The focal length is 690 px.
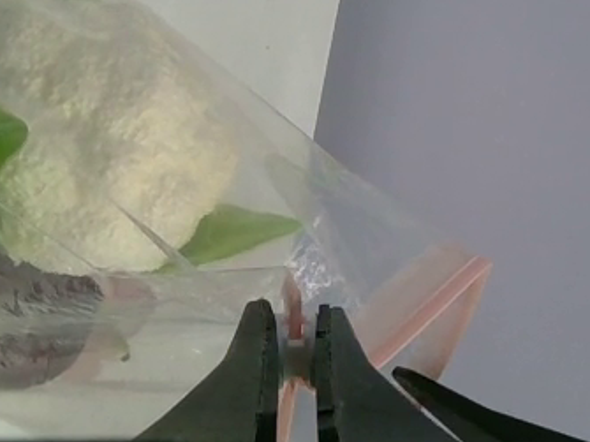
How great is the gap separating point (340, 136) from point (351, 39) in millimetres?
120

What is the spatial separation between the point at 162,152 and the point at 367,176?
0.634 metres

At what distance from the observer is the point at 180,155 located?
0.230m

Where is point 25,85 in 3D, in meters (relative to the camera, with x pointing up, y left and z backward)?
(0.041, 0.081, -0.210)

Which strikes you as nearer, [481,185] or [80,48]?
[80,48]

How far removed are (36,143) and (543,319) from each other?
66.3cm

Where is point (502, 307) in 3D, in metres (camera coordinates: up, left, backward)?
(-0.098, -0.236, -0.770)

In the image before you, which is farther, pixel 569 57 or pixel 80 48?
pixel 569 57

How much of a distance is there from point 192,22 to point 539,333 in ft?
1.627

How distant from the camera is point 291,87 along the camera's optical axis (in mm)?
709

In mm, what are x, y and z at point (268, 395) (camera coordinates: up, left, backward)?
(-25, 4, -99)

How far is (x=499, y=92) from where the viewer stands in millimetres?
775

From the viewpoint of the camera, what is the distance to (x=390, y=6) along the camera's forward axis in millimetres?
833

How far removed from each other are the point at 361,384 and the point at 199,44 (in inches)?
19.59

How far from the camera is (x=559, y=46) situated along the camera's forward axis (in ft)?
2.451

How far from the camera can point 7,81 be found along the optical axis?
0.210 metres

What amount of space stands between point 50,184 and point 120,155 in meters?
0.023

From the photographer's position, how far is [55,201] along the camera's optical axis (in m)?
0.203

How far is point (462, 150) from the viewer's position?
79.3 cm

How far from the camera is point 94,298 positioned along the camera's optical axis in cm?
20.2
